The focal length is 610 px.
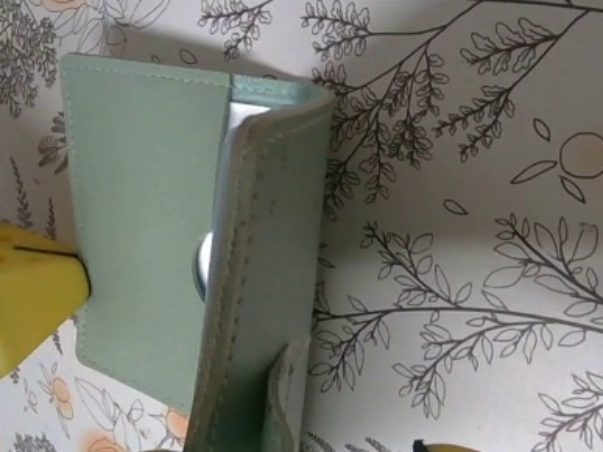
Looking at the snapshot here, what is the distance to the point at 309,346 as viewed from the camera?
0.161m

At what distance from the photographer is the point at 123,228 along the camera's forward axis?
0.603ft

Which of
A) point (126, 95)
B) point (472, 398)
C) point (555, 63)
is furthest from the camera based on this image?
point (126, 95)

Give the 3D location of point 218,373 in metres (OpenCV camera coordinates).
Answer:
(-0.014, 0.024, 0.100)

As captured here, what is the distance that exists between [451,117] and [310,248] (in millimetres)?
41

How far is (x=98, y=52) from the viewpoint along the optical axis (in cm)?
19.3

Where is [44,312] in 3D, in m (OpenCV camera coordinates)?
(-0.080, 0.027, 0.186)

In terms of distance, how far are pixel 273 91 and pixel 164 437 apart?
127 mm

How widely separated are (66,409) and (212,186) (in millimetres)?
136

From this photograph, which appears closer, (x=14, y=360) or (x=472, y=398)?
(x=472, y=398)

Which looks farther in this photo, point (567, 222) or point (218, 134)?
point (218, 134)

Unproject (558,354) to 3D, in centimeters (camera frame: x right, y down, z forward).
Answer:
(5.3, 2.6, 12.4)

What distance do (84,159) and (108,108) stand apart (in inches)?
0.81

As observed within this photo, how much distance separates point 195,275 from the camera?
17.3cm

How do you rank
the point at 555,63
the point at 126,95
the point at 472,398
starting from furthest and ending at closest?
the point at 126,95 → the point at 472,398 → the point at 555,63

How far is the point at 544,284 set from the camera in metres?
0.124

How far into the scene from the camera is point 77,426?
0.238 meters

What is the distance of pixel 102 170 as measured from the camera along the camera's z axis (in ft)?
0.596

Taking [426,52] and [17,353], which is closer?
[426,52]

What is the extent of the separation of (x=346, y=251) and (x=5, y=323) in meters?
0.103

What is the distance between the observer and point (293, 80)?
15.1 centimetres

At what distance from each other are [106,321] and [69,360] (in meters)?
0.046

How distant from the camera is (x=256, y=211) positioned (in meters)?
0.101
